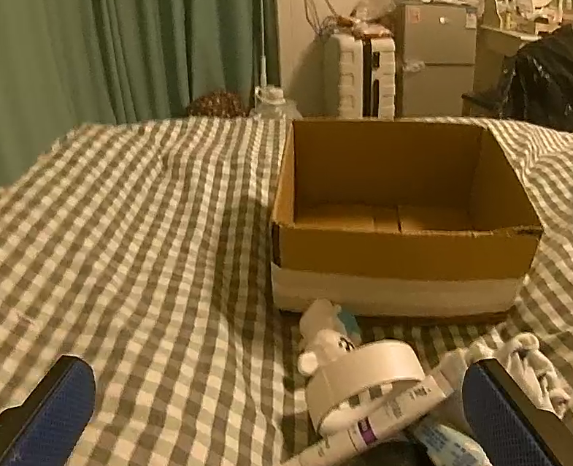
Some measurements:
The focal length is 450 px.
[INFO] the point at column 238, row 311 camera range: 15.2 inches
[INFO] the point at column 325, row 2/the point at column 41, row 273 closer to camera: The point at column 41, row 273
[INFO] the point at column 98, row 436 observed depth: 7.8 inches
[INFO] 3D dist the point at column 501, row 182 to the point at column 98, row 436: 15.7 inches
[INFO] measured depth of the point at column 501, row 182: 15.9 inches
